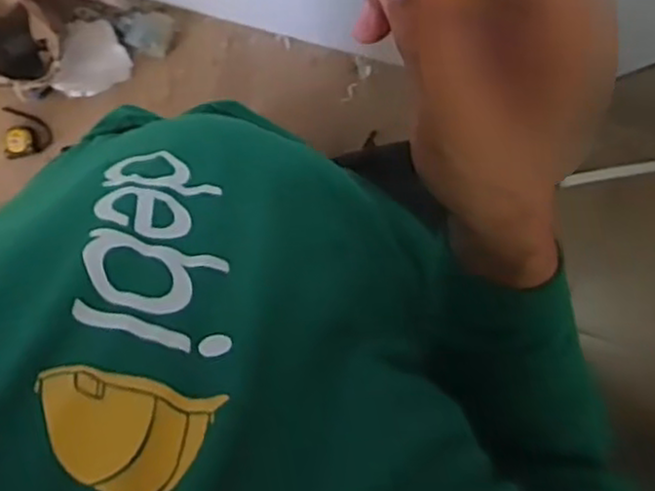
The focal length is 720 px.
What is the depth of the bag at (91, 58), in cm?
153.7
